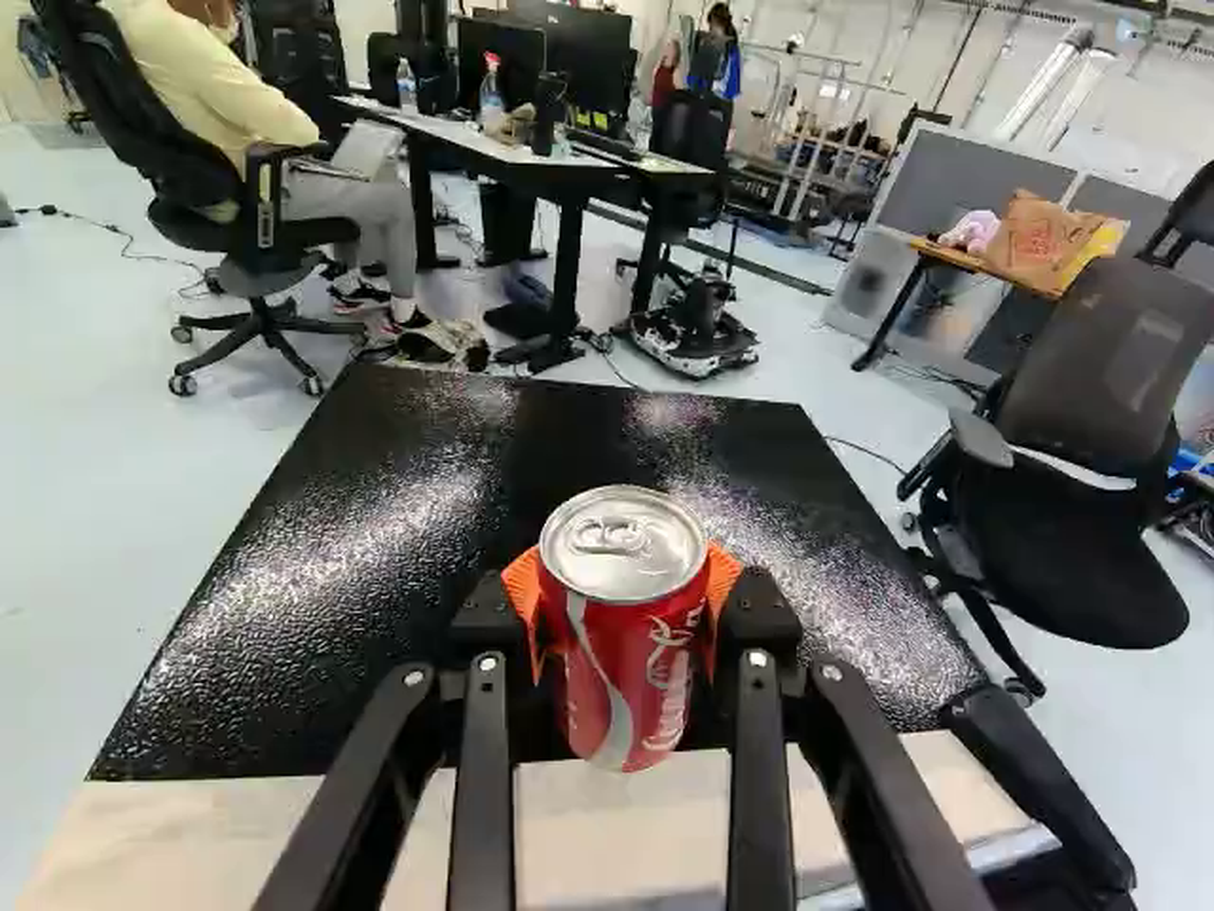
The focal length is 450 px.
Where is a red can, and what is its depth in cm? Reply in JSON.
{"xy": [626, 674], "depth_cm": 14.2}
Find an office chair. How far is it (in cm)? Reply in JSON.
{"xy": [1120, 397], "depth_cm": 101.7}
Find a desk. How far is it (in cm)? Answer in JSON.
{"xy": [484, 154], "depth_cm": 141.5}
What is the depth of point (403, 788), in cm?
10.6
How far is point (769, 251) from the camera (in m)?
4.643
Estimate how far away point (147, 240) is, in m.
2.352
